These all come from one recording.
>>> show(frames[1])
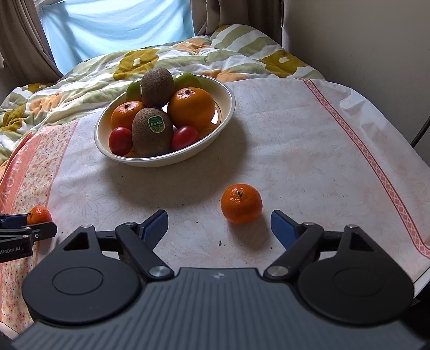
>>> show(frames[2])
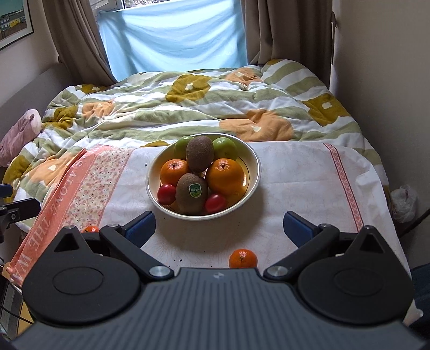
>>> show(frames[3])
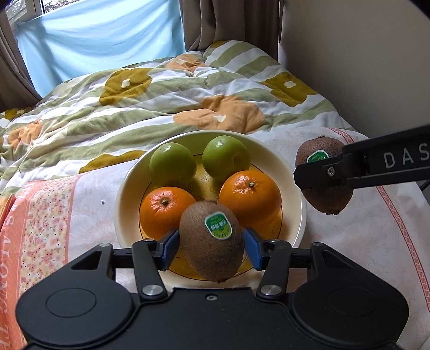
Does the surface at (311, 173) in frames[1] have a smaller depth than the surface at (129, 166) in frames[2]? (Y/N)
Y.

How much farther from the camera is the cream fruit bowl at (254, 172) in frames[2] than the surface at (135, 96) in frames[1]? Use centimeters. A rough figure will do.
7 cm.

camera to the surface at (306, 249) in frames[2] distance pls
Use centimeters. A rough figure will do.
Around 7 cm.

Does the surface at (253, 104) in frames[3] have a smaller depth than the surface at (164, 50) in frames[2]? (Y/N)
Y.

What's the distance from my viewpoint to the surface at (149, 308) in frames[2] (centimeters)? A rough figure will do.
Around 4 cm.

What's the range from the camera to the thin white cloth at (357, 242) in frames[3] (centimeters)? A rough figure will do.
Around 19 cm.

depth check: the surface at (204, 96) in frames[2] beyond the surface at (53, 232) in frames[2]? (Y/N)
Y.

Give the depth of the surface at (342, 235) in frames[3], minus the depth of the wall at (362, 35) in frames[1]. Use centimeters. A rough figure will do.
-33 cm.

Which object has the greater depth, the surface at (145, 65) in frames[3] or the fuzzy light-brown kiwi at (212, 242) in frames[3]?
The surface at (145, 65) in frames[3].

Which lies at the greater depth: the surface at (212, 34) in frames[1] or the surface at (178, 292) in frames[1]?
The surface at (212, 34) in frames[1].

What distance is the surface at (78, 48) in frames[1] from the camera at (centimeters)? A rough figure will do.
Around 108 cm.

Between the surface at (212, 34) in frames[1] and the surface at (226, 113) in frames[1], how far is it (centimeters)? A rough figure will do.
Around 115 cm.

